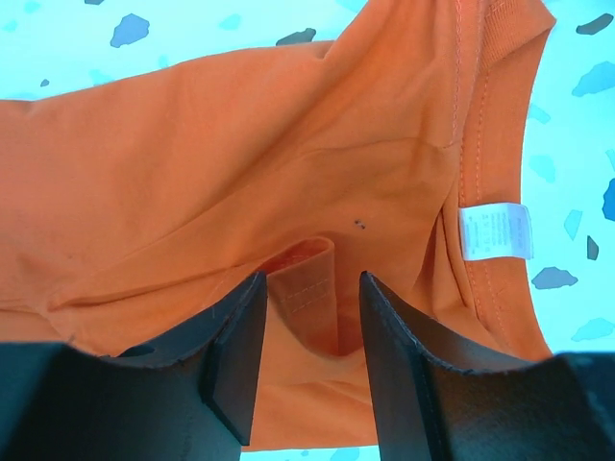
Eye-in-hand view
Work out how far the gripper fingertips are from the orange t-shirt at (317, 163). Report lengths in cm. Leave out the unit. 5.0
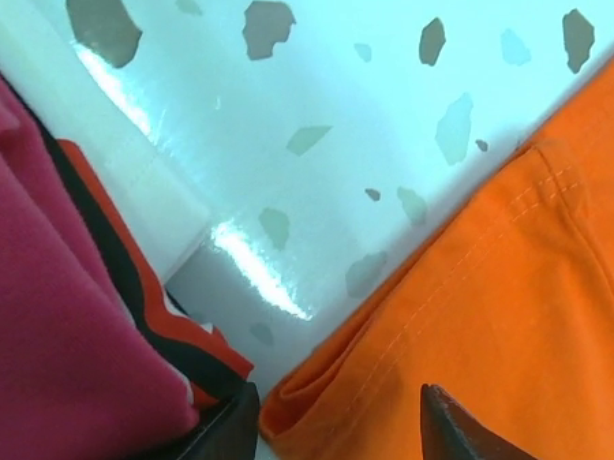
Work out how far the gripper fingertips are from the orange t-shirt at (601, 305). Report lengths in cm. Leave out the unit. 10.4
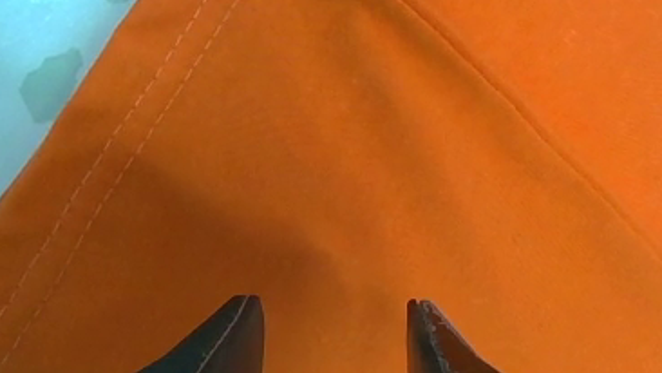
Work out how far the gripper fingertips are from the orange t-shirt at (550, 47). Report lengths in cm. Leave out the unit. 9.9
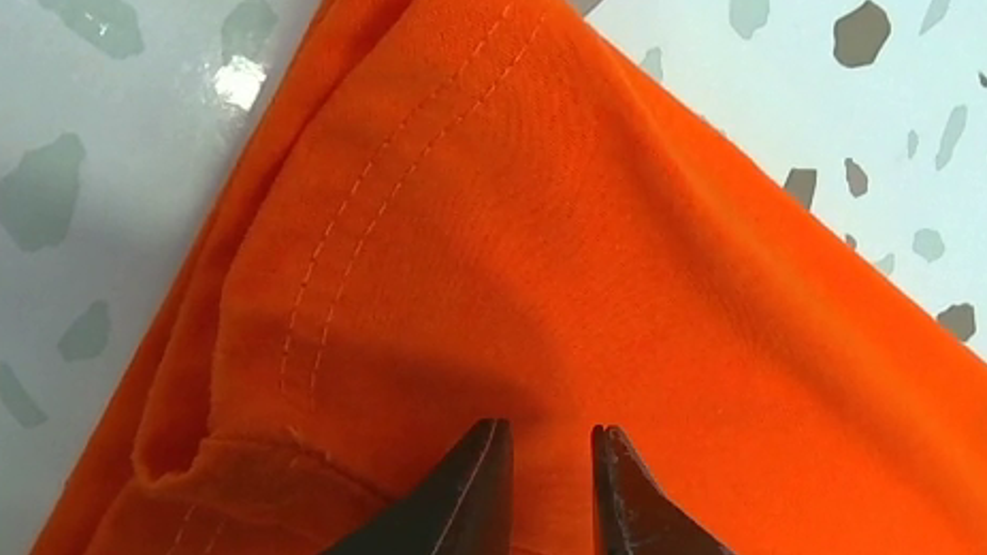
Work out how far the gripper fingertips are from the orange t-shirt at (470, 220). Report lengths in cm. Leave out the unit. 4.1
